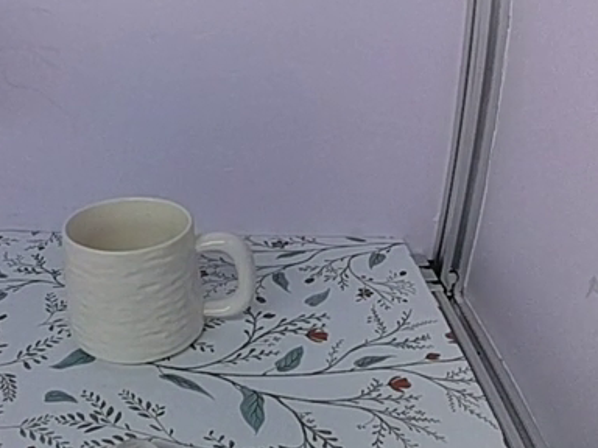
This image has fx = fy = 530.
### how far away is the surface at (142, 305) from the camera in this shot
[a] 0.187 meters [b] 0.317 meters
b

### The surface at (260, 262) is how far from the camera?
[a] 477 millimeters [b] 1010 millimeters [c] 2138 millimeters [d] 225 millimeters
a

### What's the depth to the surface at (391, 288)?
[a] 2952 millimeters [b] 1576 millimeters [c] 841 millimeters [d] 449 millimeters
d

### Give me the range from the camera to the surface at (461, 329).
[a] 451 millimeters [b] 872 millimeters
a

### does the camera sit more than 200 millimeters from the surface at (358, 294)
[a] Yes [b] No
a

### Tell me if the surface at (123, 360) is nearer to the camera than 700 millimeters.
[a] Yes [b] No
a

